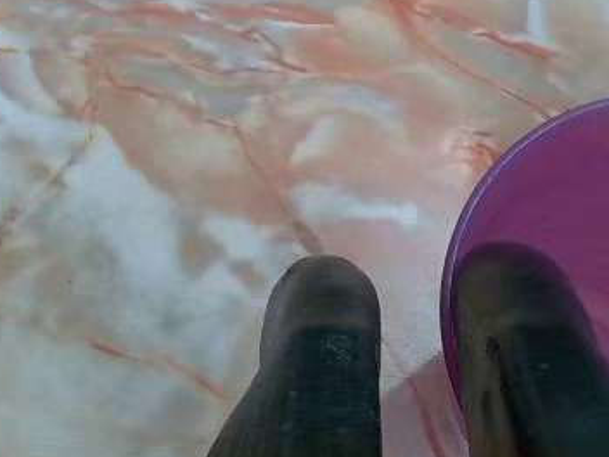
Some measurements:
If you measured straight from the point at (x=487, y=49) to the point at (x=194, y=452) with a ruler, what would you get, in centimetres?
17.0 cm
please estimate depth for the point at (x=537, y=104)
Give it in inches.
9.3 in
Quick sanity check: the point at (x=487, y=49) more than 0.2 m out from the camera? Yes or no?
yes
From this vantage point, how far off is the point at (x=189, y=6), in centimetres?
24.6 cm
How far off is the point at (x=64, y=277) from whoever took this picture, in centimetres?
18.8 cm
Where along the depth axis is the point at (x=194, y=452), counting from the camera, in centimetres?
16.6 cm
